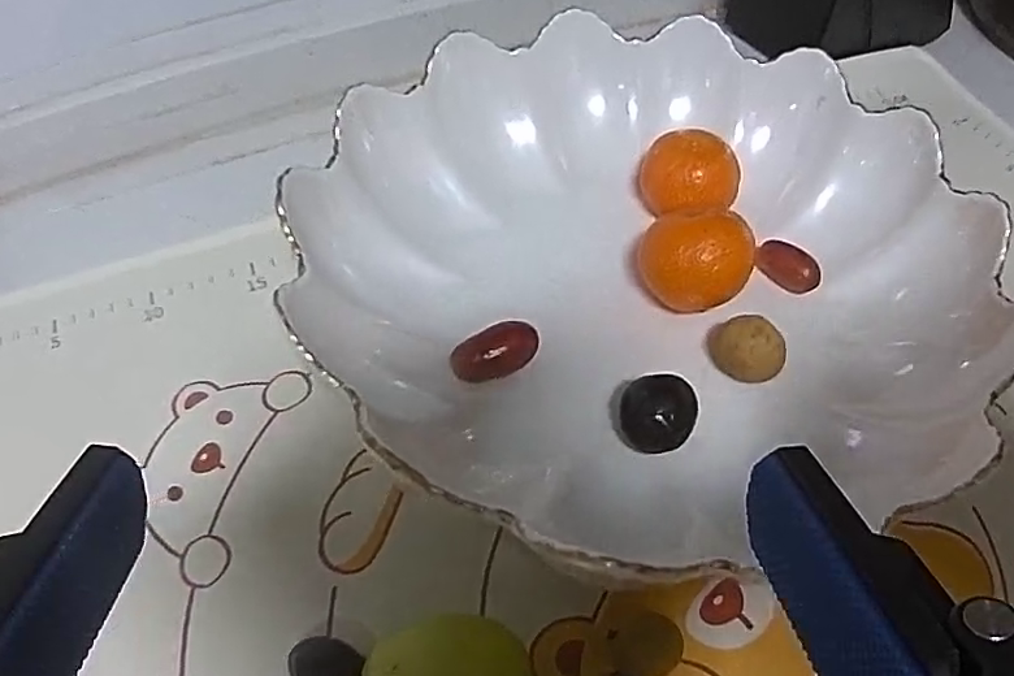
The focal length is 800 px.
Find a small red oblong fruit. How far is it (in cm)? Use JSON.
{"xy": [508, 345], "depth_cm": 29.3}
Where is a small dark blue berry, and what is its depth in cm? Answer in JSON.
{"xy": [321, 667], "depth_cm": 20.7}
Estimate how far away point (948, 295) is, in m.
0.277
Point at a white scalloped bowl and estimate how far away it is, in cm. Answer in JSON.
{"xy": [472, 198], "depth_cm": 36.4}
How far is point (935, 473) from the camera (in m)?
0.206
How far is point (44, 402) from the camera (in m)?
0.306
